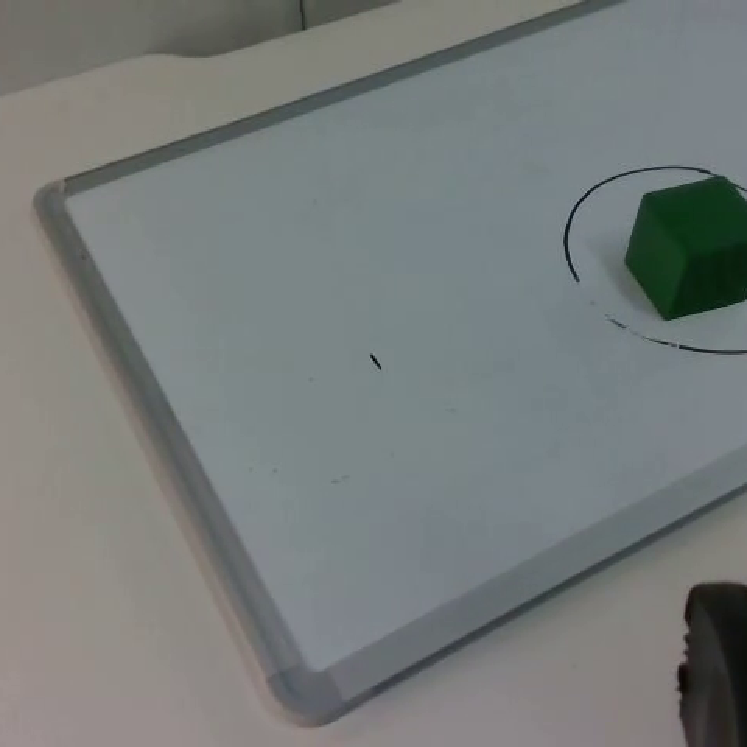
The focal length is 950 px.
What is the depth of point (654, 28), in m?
0.712
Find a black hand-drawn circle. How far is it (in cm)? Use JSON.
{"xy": [646, 170], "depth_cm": 60.5}
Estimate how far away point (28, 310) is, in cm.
54.8
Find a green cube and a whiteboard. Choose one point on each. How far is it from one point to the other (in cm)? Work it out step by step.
Green cube: pixel (699, 248), depth ≈ 48.2 cm
Whiteboard: pixel (422, 408), depth ≈ 48.8 cm
Offset in the image plane ≈ 16.0 cm
Depth offset = 48.8 − 48.2 = 0.6 cm
Distance = √(offset in the image plane² + depth offset²) = √(16.0² + 0.6²) = 16.0 cm
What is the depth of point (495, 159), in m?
0.618
